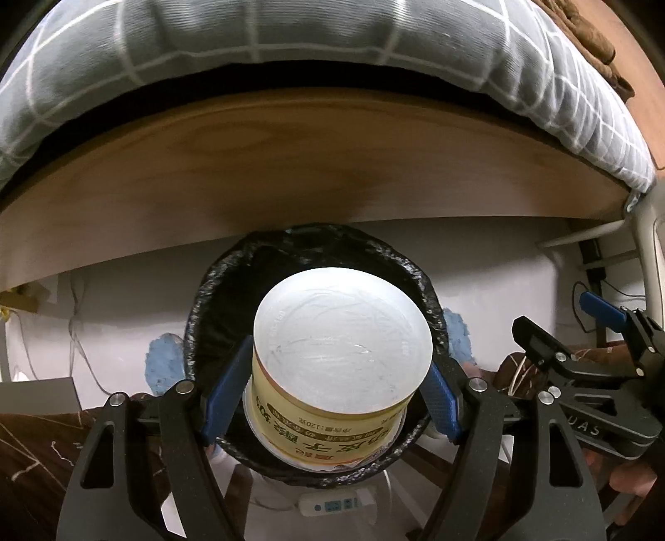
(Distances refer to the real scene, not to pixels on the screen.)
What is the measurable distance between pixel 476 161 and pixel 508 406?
19.0 cm

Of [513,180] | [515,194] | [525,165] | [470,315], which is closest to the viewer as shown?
[525,165]

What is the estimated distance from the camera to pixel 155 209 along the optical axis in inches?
6.47

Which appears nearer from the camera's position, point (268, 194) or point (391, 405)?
point (391, 405)

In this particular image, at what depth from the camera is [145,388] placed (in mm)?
401

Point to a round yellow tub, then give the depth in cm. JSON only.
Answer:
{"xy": [337, 358], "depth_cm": 7.8}

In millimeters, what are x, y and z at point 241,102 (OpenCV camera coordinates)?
(-43, -84, 99)

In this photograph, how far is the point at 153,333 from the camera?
0.431 metres

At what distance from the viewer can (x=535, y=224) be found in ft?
2.113

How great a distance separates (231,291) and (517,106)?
0.290 meters

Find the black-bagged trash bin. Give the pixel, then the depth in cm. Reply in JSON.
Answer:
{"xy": [225, 300], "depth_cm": 25.5}

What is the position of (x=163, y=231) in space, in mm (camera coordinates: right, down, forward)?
(-157, -40, 203)

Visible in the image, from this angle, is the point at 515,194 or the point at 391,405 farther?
the point at 515,194

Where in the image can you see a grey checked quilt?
(333,46)

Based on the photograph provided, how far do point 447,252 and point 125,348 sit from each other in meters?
0.774

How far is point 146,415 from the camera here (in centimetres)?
5.8

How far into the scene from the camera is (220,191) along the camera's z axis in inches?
6.65

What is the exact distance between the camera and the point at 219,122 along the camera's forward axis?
0.107m

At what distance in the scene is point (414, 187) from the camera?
0.213m

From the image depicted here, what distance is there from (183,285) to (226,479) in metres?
0.429
